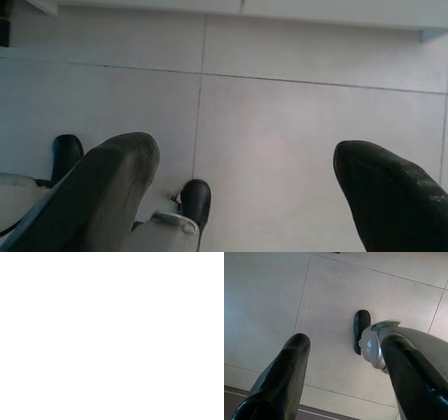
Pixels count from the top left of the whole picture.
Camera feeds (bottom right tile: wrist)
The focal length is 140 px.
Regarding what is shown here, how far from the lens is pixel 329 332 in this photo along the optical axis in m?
0.611

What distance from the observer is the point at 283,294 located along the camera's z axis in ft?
1.934

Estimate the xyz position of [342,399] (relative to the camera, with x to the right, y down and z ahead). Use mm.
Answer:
(24, 298, 660)

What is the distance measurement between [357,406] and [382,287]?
1.786 feet

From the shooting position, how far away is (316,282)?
1.894 ft

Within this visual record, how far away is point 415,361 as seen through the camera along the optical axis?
0.222 ft

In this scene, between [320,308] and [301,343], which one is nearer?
[301,343]

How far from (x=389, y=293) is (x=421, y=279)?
0.460 ft

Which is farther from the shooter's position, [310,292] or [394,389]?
[310,292]

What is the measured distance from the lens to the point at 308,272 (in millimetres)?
572

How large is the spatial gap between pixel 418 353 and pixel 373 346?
0.226 m

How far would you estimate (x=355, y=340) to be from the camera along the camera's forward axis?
0.599 meters

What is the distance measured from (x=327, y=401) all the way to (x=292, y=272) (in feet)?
1.918

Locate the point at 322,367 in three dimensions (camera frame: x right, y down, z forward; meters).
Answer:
(-0.067, 0.142, 0.634)

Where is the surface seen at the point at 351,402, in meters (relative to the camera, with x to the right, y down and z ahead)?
(0.065, 0.312, 0.663)

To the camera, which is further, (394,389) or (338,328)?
(338,328)

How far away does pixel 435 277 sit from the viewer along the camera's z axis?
0.575 meters

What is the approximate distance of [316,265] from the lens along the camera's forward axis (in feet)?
1.873

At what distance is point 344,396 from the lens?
660 millimetres

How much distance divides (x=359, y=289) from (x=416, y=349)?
0.543m

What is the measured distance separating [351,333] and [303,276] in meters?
0.304
